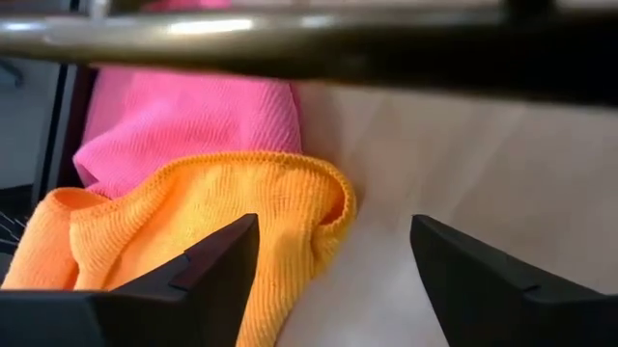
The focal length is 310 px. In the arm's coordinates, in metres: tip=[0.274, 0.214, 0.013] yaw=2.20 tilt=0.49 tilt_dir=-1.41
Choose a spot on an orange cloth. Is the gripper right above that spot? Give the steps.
Orange cloth: at (208, 198)
Where the gripper would land: (352, 221)
Offset right in the picture ≈ -0.060 m
Offset up in the picture ≈ 0.006 m
Picture right, in the arm's axes = (cos(yaw), sin(yaw)) = (cos(2.20), sin(2.20)) = (-0.589, 0.808)
Picture up, in the arm's axes = (-sin(yaw), cos(yaw)) = (-0.808, -0.589)
Move = offset right × picture right + offset up × picture up = -0.060 × (-0.589, 0.808) + 0.006 × (-0.808, -0.589) = (0.030, -0.052) m
New position = tip + move = (0.274, 0.214) + (0.030, -0.052) = (0.304, 0.162) m
Length of the move = √(0.030² + (-0.052)²) = 0.060 m
Lined up (within 0.02 m)? 0.060 ≥ 0.02, so no
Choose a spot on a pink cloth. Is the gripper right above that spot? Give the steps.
Pink cloth: at (183, 115)
Where the gripper would land: (352, 221)
Offset right in the picture ≈ -0.080 m
Offset up in the picture ≈ 0.042 m
Picture right, in the arm's axes = (cos(yaw), sin(yaw)) = (cos(2.20), sin(2.20)) = (-0.589, 0.808)
Picture up, in the arm's axes = (-sin(yaw), cos(yaw)) = (-0.808, -0.589)
Move = offset right × picture right + offset up × picture up = -0.080 × (-0.589, 0.808) + 0.042 × (-0.808, -0.589) = (0.013, -0.089) m
New position = tip + move = (0.274, 0.214) + (0.013, -0.089) = (0.287, 0.125) m
Length of the move = √(0.013² + (-0.089)²) = 0.090 m
Lined up (within 0.02 m)? 0.090 ≥ 0.02, so no
